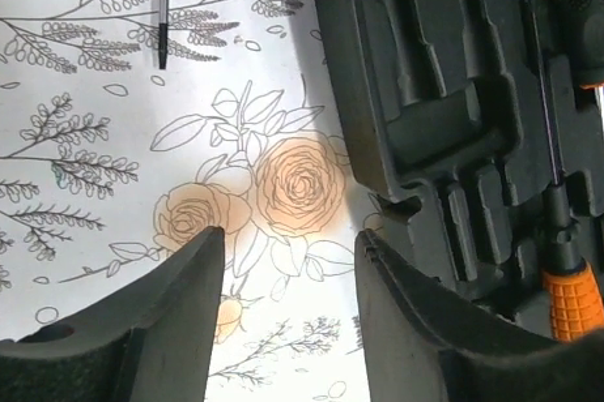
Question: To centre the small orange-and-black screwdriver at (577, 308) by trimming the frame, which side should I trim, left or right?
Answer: Left.

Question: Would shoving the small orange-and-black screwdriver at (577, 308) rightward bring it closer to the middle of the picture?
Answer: No.

